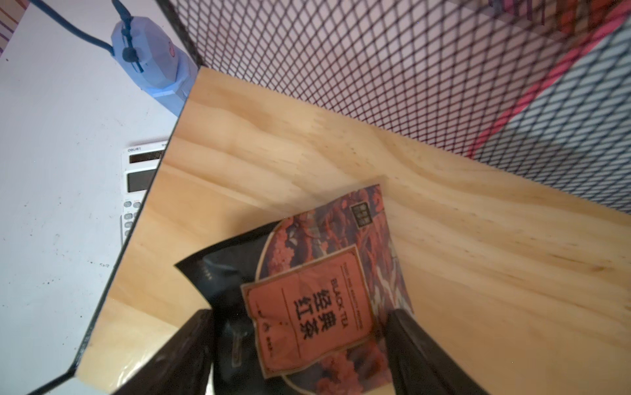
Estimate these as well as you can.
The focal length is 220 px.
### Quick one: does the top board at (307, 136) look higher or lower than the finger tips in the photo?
higher

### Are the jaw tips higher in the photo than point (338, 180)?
no

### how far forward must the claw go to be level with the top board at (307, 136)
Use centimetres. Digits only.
5.1

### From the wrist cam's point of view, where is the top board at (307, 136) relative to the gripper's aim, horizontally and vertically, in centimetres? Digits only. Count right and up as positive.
-0.1, 6.3

